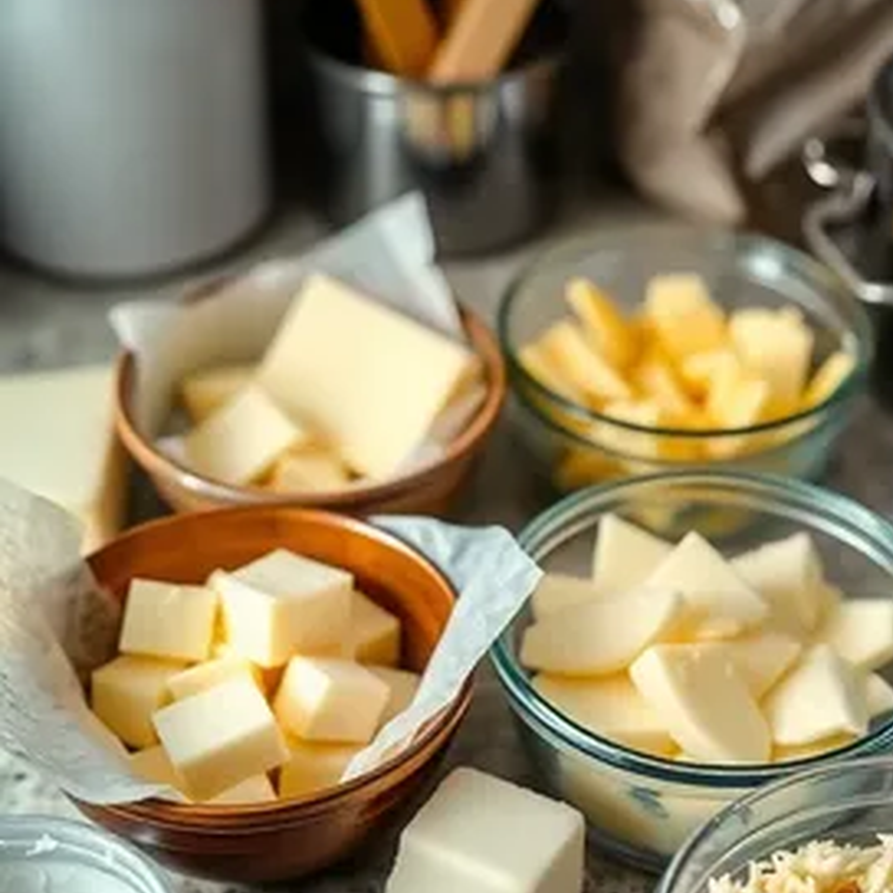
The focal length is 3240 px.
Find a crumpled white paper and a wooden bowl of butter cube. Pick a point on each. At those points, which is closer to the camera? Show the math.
Crumpled white paper: at (267, 300), depth ≈ 104.4 cm
Wooden bowl of butter cube: at (264, 684), depth ≈ 90.5 cm
Comparison: 90.5 < 104.4
Closer to the camera: wooden bowl of butter cube
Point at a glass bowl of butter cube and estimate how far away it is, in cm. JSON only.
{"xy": [714, 648], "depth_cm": 90.6}
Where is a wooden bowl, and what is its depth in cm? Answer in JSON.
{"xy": [316, 812], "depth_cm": 85.5}
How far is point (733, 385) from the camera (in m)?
1.019
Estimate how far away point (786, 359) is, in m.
1.026
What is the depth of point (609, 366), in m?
1.033
